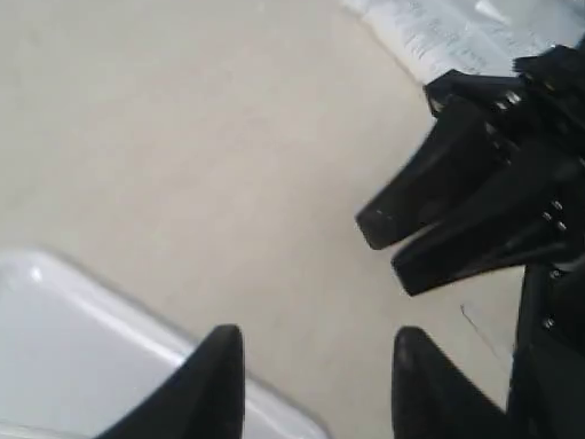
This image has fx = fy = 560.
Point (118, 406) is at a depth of 0.350 meters.
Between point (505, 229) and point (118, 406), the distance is 0.259 meters.
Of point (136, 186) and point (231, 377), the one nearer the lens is point (231, 377).
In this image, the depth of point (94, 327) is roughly 0.374 meters.
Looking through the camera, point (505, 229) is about 0.204 meters away.
